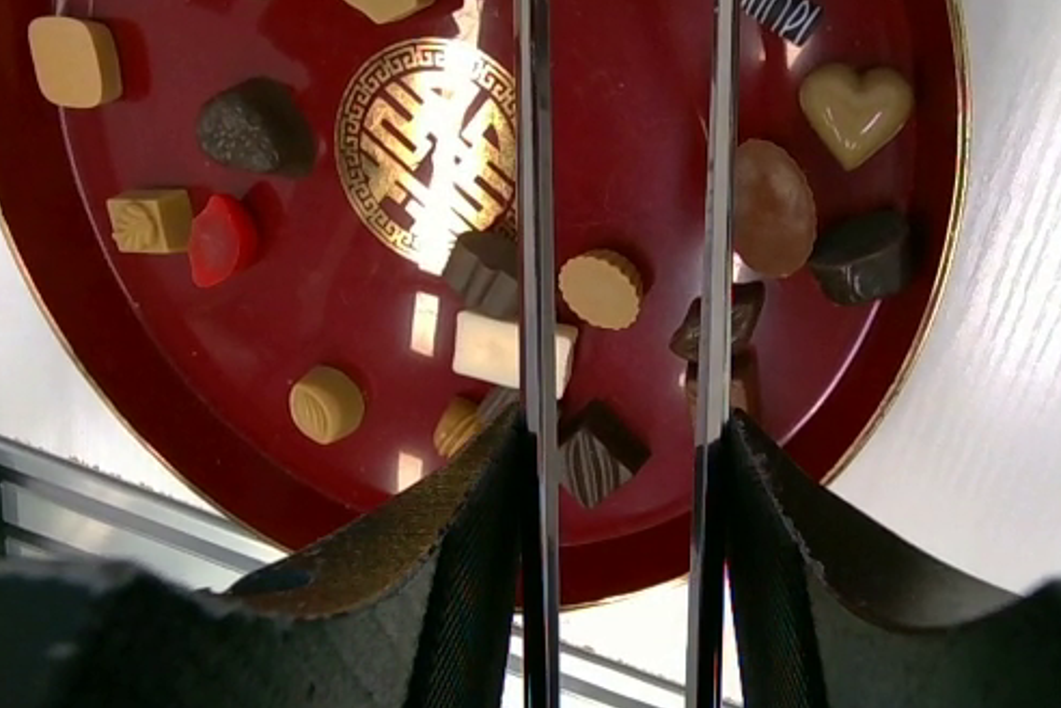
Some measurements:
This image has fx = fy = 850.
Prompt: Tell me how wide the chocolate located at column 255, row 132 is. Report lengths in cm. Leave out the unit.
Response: 3.2

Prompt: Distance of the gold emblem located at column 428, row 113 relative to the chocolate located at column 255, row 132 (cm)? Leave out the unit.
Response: 5.2

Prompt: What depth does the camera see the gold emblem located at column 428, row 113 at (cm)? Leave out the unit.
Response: 25.4

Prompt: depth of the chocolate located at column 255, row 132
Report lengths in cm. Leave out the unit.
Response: 25.3

